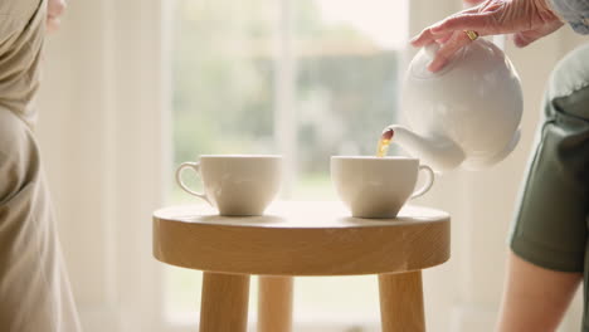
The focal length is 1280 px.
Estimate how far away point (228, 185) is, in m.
1.373
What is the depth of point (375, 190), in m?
1.355
